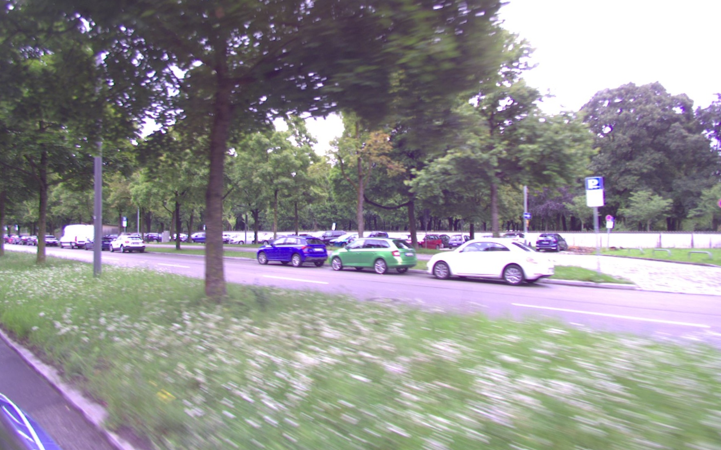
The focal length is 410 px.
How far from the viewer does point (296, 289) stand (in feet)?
37.4

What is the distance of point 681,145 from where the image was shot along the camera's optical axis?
1788 inches

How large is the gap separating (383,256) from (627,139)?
4570 centimetres

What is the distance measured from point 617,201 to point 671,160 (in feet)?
25.5

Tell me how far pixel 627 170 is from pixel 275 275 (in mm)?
49947

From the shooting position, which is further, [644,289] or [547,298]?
[644,289]

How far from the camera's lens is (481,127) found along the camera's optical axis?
5165 millimetres

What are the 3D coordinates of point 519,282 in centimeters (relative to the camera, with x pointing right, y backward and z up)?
(490, -1275, -172)

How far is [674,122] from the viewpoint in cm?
4813

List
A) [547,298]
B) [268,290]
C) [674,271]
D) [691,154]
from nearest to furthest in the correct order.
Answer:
[547,298] < [268,290] < [674,271] < [691,154]

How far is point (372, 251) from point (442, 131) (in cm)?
1155

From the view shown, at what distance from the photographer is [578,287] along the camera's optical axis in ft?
44.4

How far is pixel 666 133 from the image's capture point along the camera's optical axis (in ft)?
159

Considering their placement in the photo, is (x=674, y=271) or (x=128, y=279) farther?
(x=674, y=271)

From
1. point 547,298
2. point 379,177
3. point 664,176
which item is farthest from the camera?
point 664,176

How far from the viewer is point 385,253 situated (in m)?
16.3

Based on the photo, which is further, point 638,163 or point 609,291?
point 638,163

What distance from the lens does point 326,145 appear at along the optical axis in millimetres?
21079

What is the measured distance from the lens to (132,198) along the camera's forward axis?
39454mm

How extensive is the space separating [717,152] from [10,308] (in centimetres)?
6021

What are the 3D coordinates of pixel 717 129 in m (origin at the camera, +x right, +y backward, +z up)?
(39.40, -45.86, 10.24)

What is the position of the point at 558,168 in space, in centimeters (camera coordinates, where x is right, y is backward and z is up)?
(747, -1553, 206)

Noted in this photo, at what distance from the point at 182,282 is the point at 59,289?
2707mm
